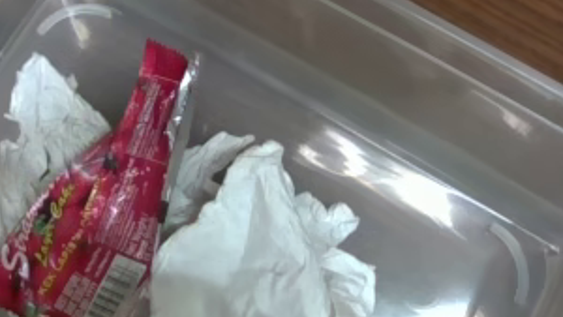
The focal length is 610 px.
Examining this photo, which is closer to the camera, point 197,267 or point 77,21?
point 197,267

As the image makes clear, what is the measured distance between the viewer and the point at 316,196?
304 mm

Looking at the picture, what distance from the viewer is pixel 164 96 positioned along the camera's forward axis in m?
0.256

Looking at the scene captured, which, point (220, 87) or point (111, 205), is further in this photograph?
point (220, 87)

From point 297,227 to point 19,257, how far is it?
0.119m

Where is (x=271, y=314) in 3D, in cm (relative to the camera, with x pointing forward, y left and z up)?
(26.1, 0.5, -6.7)

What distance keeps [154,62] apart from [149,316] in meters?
0.108

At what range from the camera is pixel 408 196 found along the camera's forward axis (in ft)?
1.013

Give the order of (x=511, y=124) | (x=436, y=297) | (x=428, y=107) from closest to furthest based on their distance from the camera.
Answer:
1. (x=511, y=124)
2. (x=428, y=107)
3. (x=436, y=297)

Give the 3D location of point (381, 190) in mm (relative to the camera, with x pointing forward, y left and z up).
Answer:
(308, -48, -16)

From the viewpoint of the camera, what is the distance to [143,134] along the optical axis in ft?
0.840

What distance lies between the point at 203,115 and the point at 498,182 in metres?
0.144

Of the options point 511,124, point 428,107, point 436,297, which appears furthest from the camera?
point 436,297

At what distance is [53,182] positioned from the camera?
10.31 inches

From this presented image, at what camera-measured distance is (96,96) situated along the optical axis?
0.296 metres

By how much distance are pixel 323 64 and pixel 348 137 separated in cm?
4.3

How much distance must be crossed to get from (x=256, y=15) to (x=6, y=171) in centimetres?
13.6

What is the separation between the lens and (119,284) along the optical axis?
9.94 inches

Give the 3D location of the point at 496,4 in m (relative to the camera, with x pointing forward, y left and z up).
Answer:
(0.346, -0.111, 0.080)

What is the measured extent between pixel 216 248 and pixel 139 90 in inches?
2.93

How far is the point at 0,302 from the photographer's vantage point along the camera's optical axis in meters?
0.238

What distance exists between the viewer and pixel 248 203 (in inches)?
10.14

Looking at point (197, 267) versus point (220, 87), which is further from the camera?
point (220, 87)
